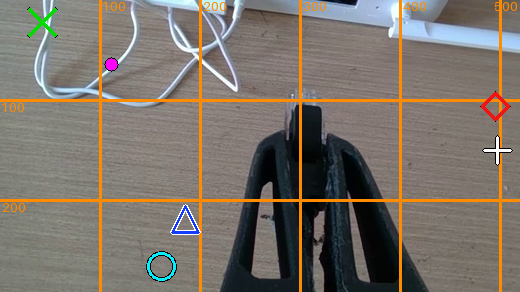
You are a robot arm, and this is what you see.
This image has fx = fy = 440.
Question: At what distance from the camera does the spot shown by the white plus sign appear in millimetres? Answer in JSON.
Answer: {"answer_mm": 304}

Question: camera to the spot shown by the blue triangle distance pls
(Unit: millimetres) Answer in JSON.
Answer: {"answer_mm": 261}

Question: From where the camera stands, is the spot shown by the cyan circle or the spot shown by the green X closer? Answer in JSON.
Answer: {"answer": "spot shown by the cyan circle"}

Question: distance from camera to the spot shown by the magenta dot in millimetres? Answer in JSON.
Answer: {"answer_mm": 305}

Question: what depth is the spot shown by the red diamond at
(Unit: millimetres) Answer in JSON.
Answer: {"answer_mm": 314}

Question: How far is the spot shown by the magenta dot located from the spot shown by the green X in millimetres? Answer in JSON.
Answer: {"answer_mm": 63}

